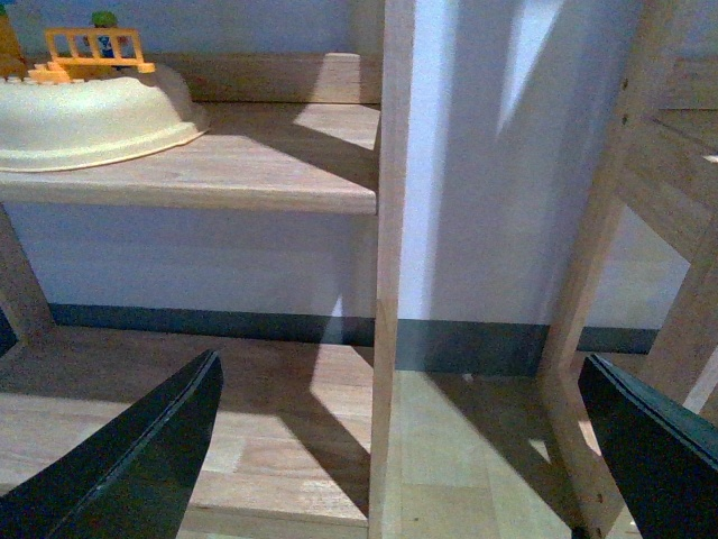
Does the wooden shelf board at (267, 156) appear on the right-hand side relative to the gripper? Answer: nope
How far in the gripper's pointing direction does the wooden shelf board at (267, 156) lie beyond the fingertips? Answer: 29.3 centimeters
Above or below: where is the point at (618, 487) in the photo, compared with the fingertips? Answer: below
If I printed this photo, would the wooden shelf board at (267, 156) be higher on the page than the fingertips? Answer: yep
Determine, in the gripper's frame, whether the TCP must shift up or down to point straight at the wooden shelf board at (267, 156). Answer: down
